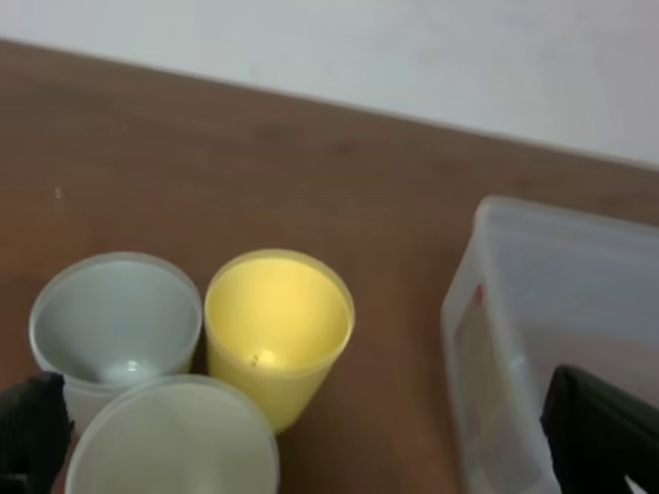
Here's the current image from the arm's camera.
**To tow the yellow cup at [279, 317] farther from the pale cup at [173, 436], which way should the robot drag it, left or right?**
right

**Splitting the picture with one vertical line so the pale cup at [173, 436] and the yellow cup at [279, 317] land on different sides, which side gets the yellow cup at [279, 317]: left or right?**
right

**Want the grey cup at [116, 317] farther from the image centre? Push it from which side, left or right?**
right

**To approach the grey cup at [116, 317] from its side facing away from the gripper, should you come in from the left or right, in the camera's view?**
left

